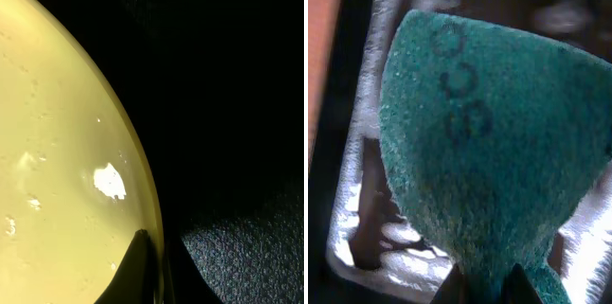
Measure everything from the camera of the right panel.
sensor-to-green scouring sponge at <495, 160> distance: 3 in
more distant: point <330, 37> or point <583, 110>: point <330, 37>
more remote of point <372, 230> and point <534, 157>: point <372, 230>
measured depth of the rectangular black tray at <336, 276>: 9 in
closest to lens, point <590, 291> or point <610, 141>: point <610, 141>
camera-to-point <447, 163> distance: 3 in
